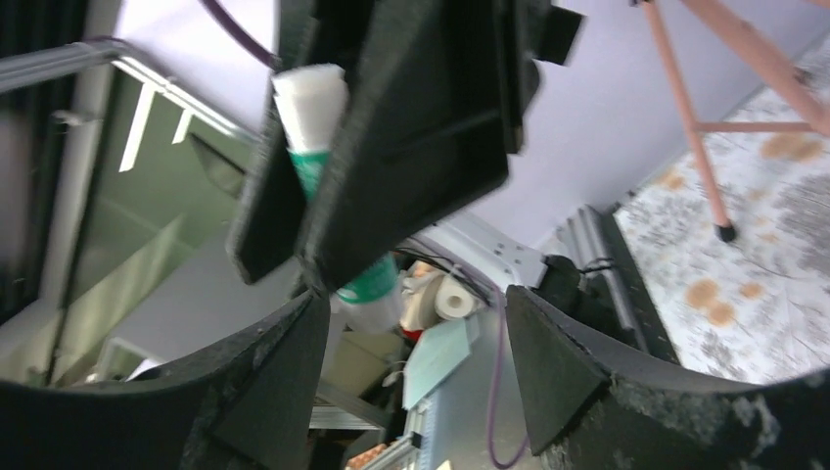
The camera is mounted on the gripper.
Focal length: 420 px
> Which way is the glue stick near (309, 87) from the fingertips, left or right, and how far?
It's 0.026 metres left.
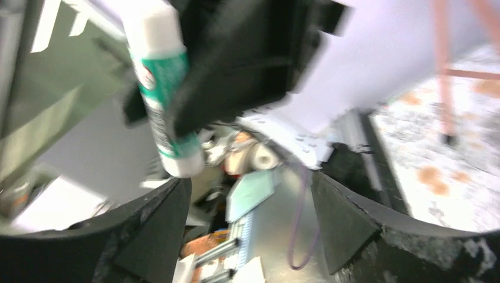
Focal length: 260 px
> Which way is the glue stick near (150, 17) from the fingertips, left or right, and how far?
It's 0.034 metres left.
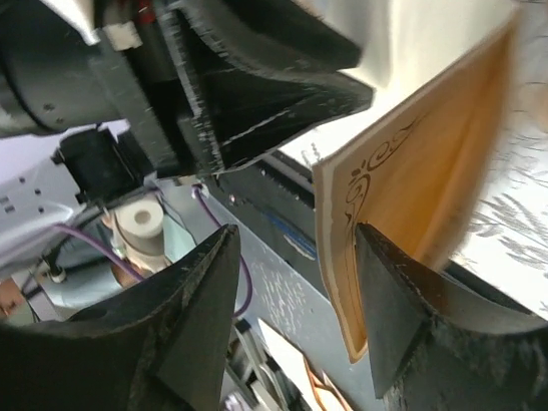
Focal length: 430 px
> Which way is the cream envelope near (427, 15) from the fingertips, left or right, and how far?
It's 0.053 metres right.
